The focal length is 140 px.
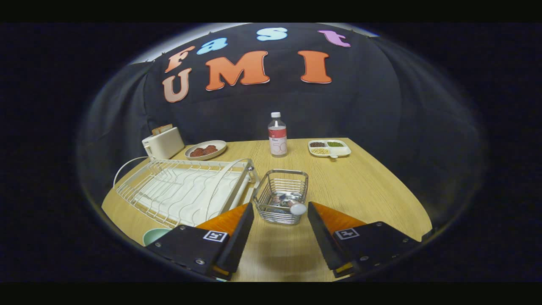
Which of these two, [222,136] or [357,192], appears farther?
[222,136]

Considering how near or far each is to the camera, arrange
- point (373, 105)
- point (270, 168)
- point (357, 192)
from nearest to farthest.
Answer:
1. point (357, 192)
2. point (270, 168)
3. point (373, 105)

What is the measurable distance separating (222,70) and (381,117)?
0.909 meters

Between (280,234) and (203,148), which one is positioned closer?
(280,234)

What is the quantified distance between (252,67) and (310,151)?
1.759 feet

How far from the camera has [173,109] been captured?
67.6cm

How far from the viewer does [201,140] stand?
0.776 metres

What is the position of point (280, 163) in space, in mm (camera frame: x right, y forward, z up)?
(17, 448, -21)

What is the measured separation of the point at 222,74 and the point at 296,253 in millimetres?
842

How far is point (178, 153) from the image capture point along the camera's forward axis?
59.6cm

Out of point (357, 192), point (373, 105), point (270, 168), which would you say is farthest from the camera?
point (373, 105)

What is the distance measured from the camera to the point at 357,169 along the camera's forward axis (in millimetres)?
375

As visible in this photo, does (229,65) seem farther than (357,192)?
Yes

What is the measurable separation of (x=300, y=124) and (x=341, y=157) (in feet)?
1.011

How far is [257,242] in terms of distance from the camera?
0.647 ft

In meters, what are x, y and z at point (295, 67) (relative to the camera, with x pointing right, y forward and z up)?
(0.096, 0.519, 0.488)

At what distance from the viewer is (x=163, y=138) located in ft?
1.589

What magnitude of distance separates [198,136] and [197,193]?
590mm

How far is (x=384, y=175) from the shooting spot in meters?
0.321

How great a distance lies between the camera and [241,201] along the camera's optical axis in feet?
0.957

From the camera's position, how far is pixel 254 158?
1.608 ft

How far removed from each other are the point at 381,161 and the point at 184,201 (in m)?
1.004

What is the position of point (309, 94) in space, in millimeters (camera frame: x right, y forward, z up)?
(162, 586, 348)
